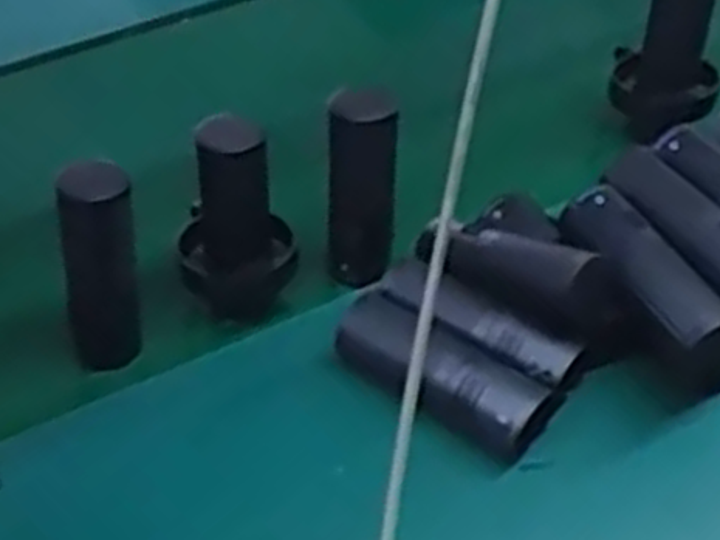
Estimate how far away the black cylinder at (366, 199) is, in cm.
89.8
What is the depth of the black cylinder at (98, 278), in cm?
83.7
